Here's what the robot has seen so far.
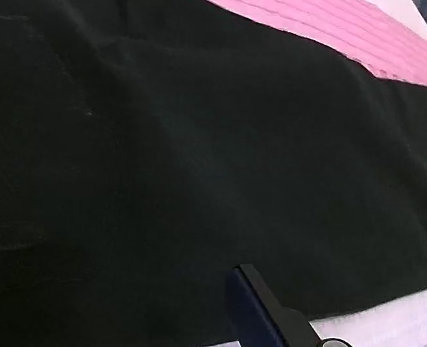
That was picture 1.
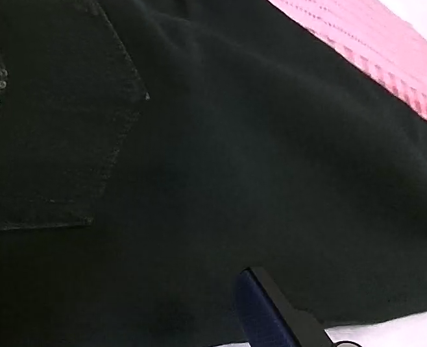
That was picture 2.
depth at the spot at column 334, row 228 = 23 cm
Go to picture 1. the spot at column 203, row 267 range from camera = 19 cm
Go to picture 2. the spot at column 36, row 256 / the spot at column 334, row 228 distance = 17 cm
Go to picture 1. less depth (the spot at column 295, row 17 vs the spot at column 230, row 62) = the spot at column 230, row 62
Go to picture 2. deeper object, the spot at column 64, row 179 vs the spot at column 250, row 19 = the spot at column 250, row 19
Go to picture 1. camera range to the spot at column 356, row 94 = 33 cm
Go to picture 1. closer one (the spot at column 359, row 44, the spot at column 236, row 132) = the spot at column 236, row 132
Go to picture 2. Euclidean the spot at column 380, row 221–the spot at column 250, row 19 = 16 cm
